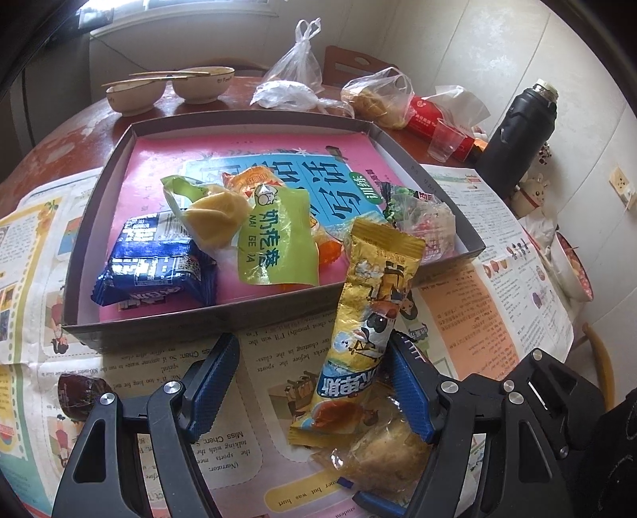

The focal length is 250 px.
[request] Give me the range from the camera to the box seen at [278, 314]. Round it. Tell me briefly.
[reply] The box seen at [278, 314] sits about 13 centimetres away.
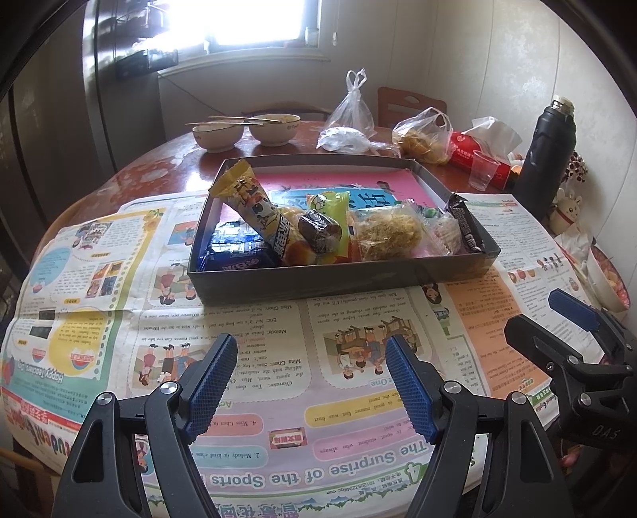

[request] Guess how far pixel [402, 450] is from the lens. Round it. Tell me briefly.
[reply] I'd estimate 12 centimetres.
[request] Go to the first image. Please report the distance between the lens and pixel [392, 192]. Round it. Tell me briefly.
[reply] It's about 21 centimetres away.
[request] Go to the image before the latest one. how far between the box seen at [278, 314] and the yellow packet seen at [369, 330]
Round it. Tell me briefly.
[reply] Looks like 5 centimetres.
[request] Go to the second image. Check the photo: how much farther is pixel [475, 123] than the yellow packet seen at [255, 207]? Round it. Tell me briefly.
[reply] It's 25 centimetres deeper.
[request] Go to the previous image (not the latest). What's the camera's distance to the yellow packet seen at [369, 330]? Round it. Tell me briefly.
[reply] Around 10 centimetres.
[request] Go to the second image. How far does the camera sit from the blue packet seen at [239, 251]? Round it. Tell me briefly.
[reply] Roughly 19 centimetres.
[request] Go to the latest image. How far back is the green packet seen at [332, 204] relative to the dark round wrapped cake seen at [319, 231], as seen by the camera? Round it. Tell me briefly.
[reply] Close to 4 centimetres.
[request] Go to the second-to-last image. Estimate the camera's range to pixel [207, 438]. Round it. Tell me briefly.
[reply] 9 centimetres or so.
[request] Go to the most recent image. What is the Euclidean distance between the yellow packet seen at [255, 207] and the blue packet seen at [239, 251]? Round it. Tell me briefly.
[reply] ~4 centimetres
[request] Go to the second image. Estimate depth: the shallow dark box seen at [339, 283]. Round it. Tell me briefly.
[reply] It's 20 centimetres away.
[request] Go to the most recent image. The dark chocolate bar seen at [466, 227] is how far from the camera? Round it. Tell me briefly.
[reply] It's about 21 centimetres away.
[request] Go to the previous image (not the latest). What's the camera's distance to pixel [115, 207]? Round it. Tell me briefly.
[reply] It's roughly 14 centimetres from the lens.
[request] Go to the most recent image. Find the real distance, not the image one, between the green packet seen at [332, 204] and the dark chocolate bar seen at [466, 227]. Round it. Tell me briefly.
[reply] 14 centimetres
